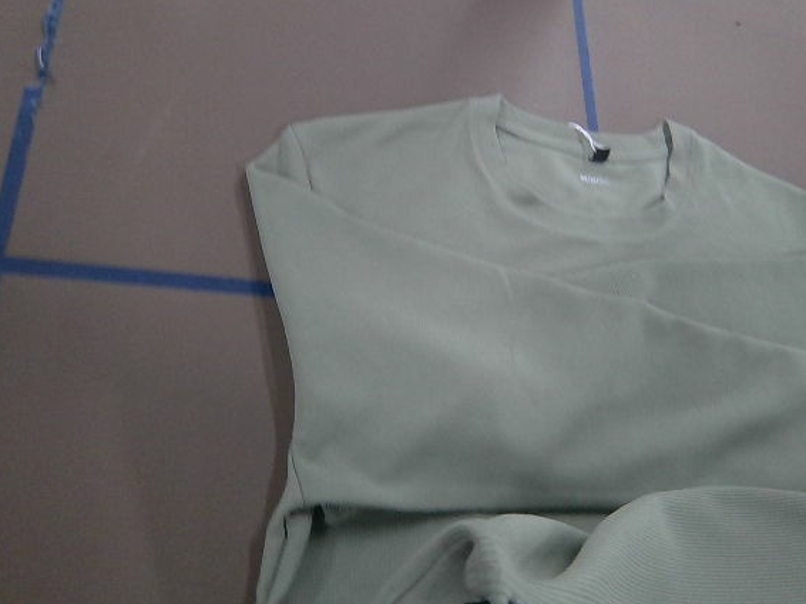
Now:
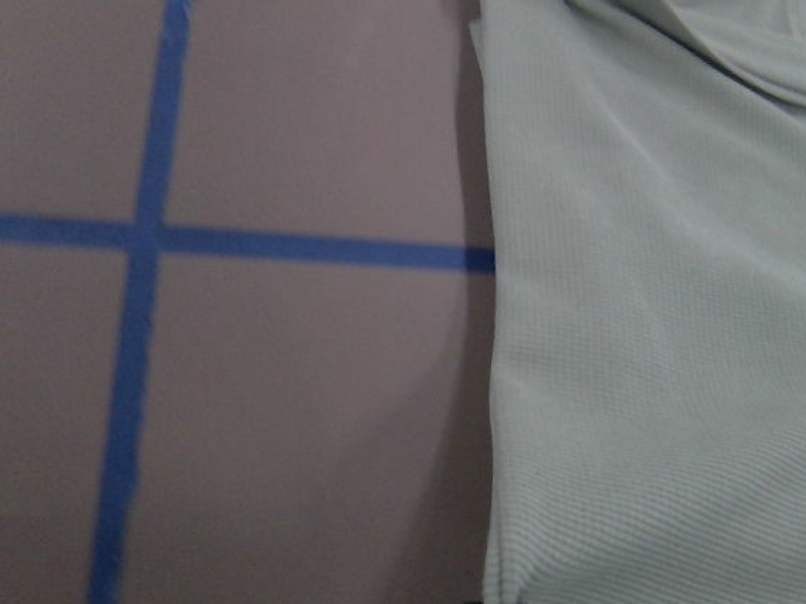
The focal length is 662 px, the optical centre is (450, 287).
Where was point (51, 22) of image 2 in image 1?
out of view
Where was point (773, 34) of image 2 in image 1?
[454, 142]
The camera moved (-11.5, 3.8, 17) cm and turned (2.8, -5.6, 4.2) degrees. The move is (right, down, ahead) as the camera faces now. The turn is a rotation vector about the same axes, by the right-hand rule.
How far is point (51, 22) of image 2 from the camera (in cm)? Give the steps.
Same point in image 1: out of view, so can't triangulate
Estimated depth ≈ 23.1 cm
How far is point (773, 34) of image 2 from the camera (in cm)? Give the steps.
Same point in image 1: (454, 142)
Lens distortion: small
With the camera's turn undone = (454, 142) rotated by (-2.8, 5.6, -4.2) degrees = (509, 173)
Parallax in x = 509 - 773 = -264 px
Pixels from centre = 509 - 450 = 59 px
Depth = (focal length * move right - pixels from centre * move ahead) / parallax = (662 * (-11.5) - 59 * 17) / (-264) = (-7613 - 1003) / (-264) = -8616 / (-264) = 32.6 cm
